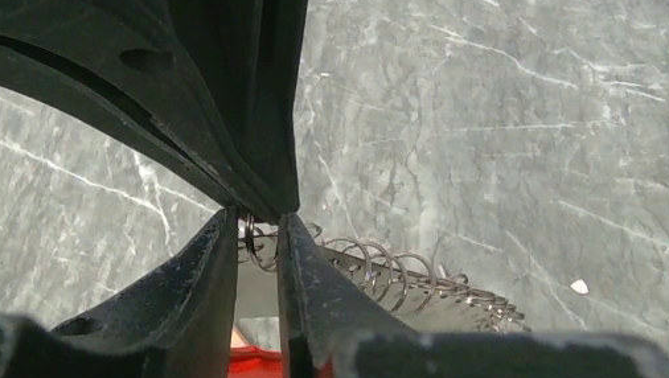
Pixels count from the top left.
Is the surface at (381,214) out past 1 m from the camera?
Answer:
No
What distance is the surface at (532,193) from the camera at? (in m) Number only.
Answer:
0.405
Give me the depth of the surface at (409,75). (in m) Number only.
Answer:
0.479
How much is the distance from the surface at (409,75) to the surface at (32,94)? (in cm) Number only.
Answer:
40.6
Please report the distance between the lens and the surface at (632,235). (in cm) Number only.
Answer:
37.5
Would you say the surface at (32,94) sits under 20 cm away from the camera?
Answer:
Yes
